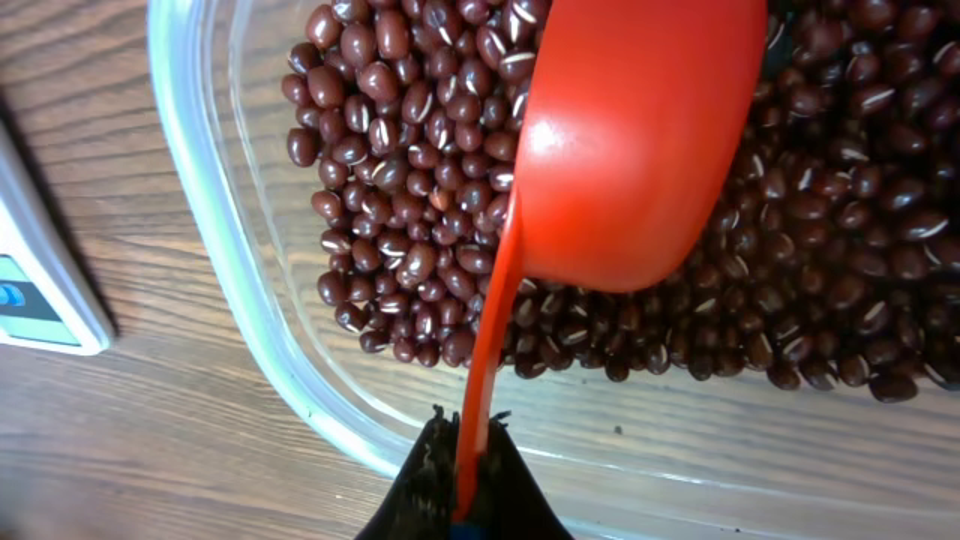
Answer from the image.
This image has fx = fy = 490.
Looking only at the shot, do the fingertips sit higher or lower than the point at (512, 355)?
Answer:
lower
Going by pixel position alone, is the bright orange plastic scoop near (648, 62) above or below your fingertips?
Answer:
above
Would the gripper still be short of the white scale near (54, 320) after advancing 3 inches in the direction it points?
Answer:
yep
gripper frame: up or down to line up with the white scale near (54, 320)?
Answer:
down
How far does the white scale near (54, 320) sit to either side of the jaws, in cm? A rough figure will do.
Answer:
left: 21 centimeters
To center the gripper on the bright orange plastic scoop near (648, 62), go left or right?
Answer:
right
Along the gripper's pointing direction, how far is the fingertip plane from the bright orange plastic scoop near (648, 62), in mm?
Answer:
6 millimeters
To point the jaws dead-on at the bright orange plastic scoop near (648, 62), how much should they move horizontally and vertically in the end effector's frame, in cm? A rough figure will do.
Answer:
right: 3 centimeters, up: 7 centimeters
